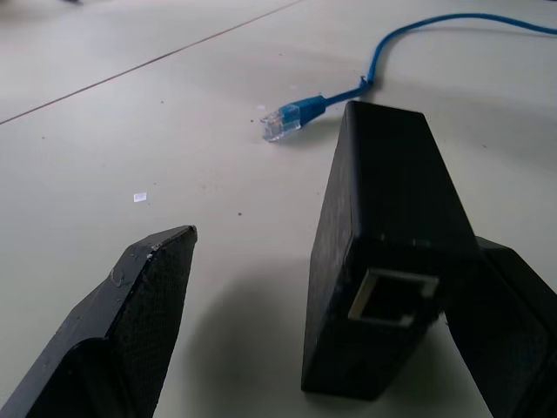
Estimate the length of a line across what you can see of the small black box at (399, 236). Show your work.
True size ≈ 6.8 cm
Edge pixels: (364, 398), (425, 121)
Apparent size = √((425 - 364)² + (398 - 121)²) = 284 px
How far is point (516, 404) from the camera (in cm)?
6.3
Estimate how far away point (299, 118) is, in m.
0.177
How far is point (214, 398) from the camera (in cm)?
8.3
